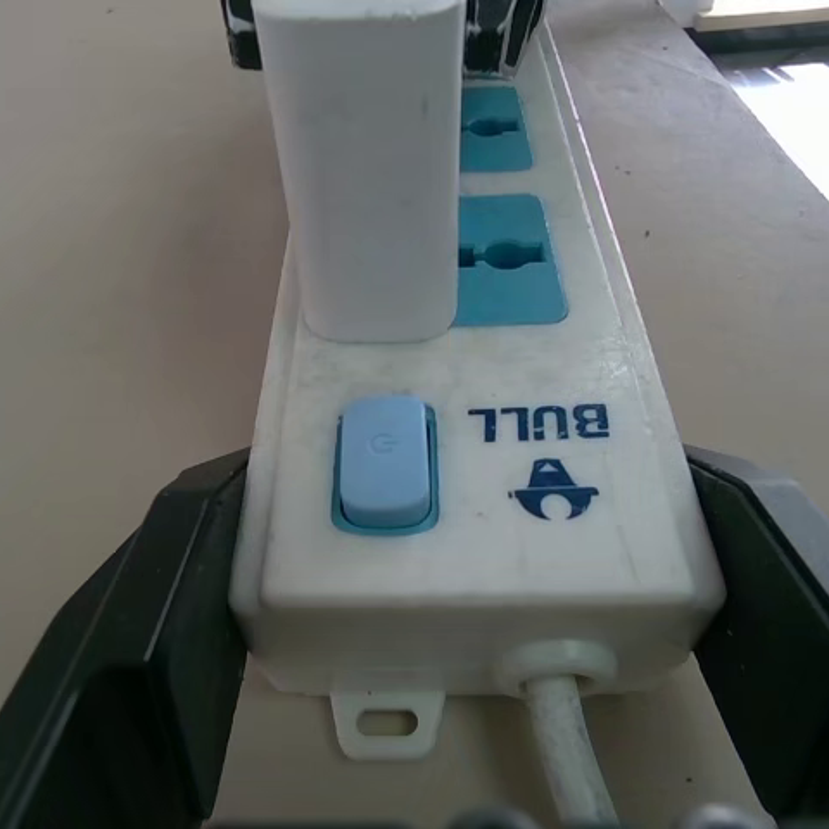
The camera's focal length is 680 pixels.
To grasp the pale blue rocker switch, what opening width is needed? It's about 1.1 centimetres across.
Estimate the camera's range to the small white cube-shaped plastic charger. It's roughly 8.5 centimetres from the lens.
Tell me how far into the scene the pale blue rocker switch sits, measured from the camera. Roughly 8.5 centimetres from the viewpoint.
